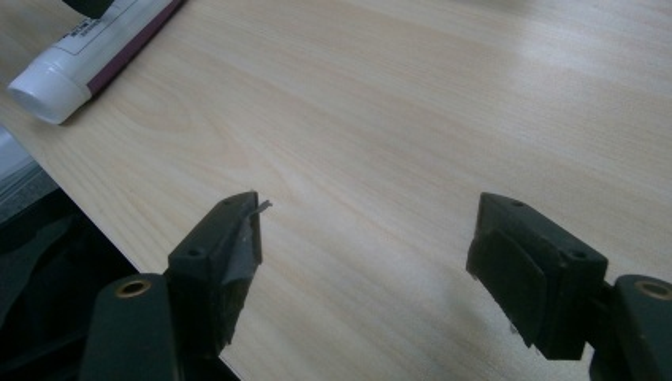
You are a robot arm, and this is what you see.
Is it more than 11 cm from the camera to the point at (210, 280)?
No.
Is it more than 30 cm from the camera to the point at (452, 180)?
No.
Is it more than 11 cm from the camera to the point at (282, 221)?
Yes.
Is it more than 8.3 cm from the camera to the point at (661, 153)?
Yes.
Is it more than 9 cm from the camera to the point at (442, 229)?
Yes.
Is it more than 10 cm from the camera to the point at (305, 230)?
Yes.
